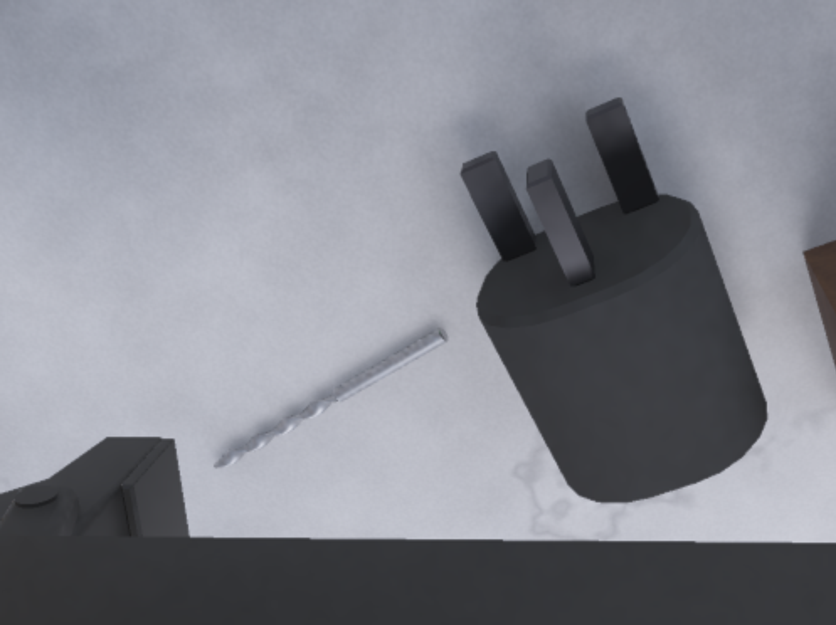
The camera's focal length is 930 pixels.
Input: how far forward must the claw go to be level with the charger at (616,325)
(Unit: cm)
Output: Roughly 1.6 centimetres ahead of the tips.
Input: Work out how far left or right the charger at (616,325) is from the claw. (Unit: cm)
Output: Around 1.1 centimetres right.
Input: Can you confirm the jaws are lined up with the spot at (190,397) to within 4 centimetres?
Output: no
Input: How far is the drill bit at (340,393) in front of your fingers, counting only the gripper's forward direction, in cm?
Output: The drill bit at (340,393) is 5.2 centimetres ahead.
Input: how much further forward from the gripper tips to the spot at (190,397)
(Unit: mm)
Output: Close to 56 millimetres.
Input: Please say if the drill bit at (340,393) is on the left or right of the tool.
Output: For the drill bit at (340,393), it's left.
